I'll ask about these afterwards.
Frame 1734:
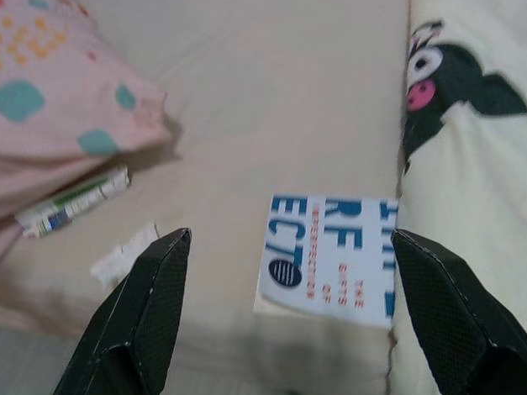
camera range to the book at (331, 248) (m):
0.350
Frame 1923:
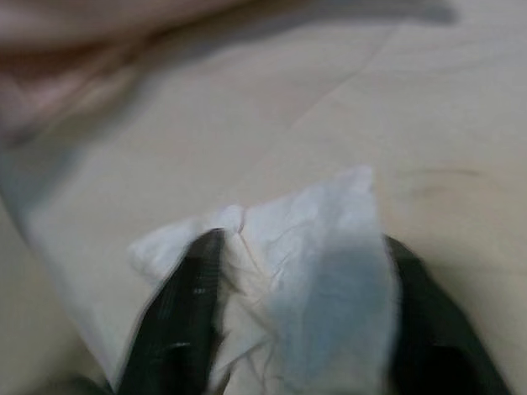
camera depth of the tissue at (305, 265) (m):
0.090
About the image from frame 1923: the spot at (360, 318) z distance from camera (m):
0.073
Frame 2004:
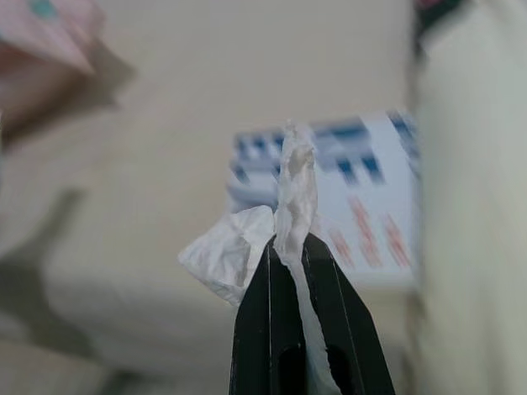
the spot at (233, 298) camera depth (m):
0.118
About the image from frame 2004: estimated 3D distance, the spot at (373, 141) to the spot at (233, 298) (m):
0.142
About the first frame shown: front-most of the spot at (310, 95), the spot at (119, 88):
spot at (119, 88)
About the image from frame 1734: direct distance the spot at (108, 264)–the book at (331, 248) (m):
0.259
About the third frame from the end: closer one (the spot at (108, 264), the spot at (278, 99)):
spot at (108, 264)
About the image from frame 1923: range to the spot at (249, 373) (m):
0.080
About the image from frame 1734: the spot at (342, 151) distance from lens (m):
0.449
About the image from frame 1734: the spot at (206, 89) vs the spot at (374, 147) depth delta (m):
0.121
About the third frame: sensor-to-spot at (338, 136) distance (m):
0.222
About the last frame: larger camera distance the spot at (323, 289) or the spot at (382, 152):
spot at (382, 152)
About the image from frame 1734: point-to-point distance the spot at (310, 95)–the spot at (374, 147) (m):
0.140
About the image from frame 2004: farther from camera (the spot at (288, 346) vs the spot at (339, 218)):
spot at (339, 218)
